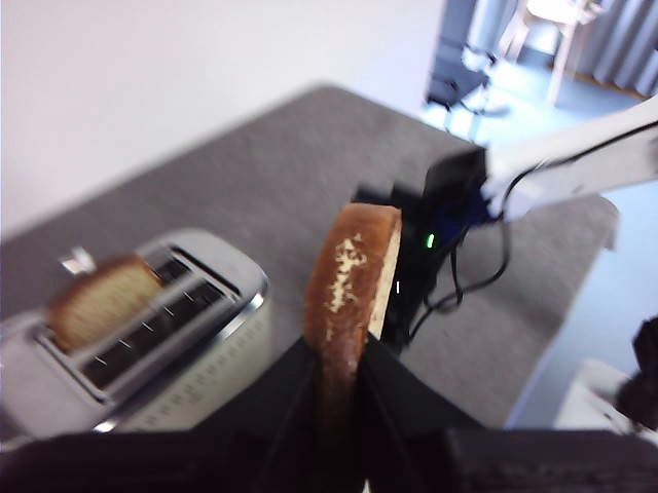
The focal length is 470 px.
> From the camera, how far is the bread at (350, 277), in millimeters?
106
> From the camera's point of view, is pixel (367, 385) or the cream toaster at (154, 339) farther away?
cream toaster at (154, 339)
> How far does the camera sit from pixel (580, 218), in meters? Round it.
0.90
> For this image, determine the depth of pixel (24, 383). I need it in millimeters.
407
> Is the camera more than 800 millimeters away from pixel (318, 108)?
Yep
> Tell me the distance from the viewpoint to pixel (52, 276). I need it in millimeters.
721
